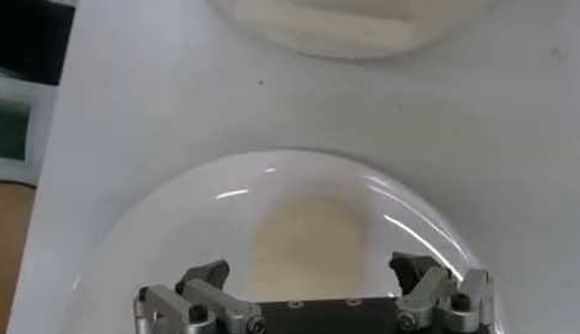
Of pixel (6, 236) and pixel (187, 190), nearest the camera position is pixel (187, 190).
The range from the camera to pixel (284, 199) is 29 cm.
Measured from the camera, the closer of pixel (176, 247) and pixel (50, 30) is pixel (176, 247).
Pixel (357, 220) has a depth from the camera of 29 cm.
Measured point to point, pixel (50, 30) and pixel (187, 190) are 71 cm apart.
